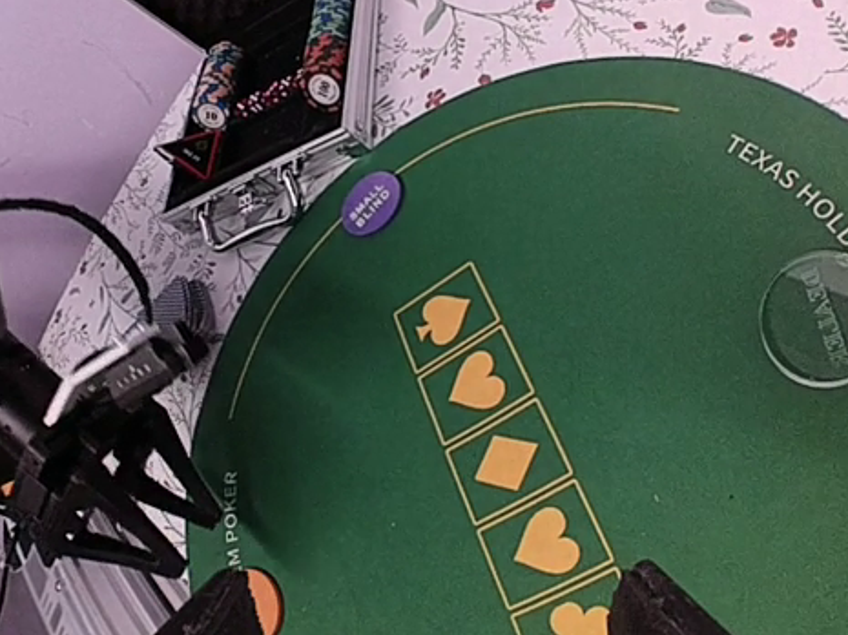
Input: Do I correct left or right to get aligned with the purple SMALL BLIND disc? Tell me briefly.
Output: Going by the photo, left.
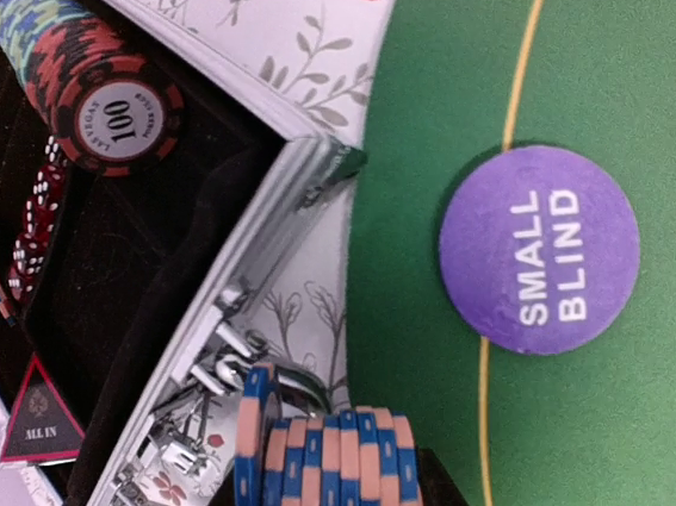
Input: Do I correct left or right to get aligned with the purple disc? Tell me briefly.
Output: Going by the photo, right.
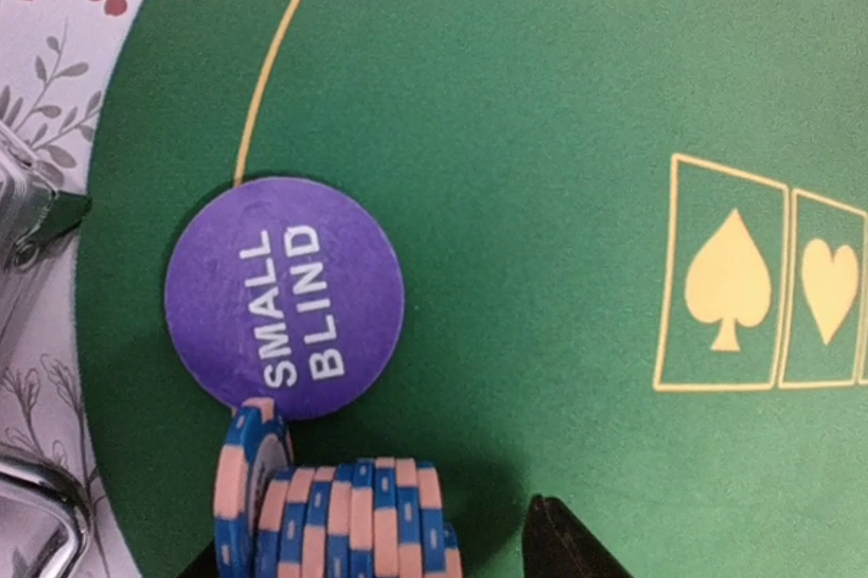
Input: Do I correct left or right to get aligned with the purple disc? Tell me briefly.
Output: Going by the photo, left.
